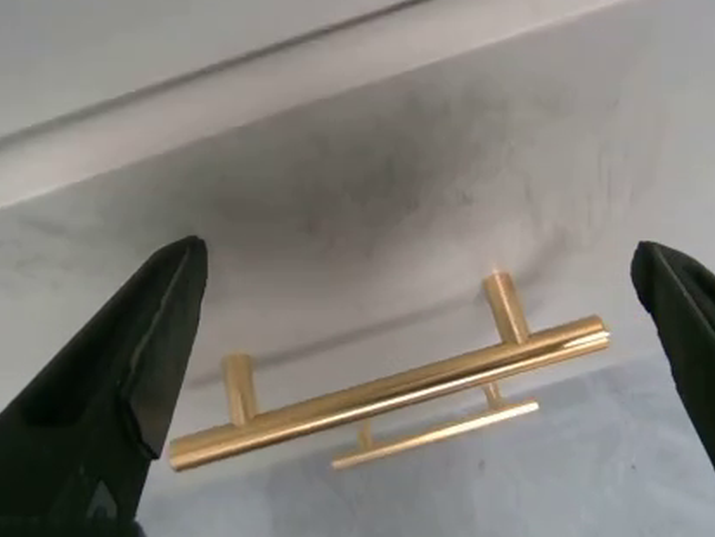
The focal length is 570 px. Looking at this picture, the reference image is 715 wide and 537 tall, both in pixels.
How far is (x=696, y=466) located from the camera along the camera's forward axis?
56.8 centimetres

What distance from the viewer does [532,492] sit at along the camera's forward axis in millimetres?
593

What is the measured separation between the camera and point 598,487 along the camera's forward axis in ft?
1.906

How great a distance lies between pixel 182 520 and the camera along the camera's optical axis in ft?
2.225

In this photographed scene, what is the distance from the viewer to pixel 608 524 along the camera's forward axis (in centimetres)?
56.6

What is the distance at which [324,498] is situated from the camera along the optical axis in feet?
2.119

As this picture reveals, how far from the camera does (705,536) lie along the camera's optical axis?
0.546 meters

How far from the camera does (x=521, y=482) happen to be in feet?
1.968

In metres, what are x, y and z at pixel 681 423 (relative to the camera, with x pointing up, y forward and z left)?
(-0.166, 0.585, -0.346)

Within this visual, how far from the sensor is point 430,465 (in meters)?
0.629
